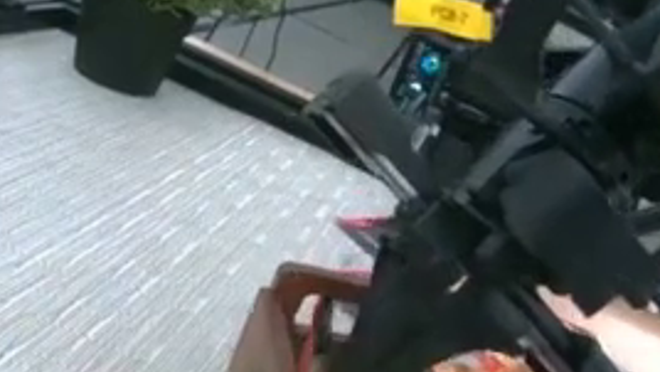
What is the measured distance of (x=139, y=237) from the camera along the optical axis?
1.593ft

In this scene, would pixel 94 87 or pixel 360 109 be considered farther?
pixel 94 87

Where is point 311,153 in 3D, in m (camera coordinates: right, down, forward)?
(-0.013, -0.027, 0.738)

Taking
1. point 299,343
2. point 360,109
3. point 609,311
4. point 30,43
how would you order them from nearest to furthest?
point 360,109 < point 299,343 < point 609,311 < point 30,43

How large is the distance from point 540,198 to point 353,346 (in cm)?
10.2

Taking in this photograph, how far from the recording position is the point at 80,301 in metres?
0.41

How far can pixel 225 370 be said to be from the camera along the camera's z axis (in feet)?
1.30

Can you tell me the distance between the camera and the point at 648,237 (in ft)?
0.94

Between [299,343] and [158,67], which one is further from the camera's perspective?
[158,67]

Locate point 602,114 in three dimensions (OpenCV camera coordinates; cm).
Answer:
(10.8, -2.9, 31.0)

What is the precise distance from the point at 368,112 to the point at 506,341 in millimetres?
105

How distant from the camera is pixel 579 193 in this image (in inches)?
10.48

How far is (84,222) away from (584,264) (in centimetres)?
30.6

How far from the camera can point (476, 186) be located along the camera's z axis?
0.31 m

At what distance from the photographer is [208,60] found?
0.81m

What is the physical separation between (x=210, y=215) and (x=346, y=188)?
0.17 metres

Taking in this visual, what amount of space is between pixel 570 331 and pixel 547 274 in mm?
42

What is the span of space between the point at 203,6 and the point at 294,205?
0.16 m

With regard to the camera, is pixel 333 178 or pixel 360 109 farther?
pixel 333 178

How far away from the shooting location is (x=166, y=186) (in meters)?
0.56

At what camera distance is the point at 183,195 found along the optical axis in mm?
561

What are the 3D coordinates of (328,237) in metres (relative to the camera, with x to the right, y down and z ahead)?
(0.001, 0.038, 0.587)

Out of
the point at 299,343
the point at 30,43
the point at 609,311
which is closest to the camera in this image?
the point at 299,343
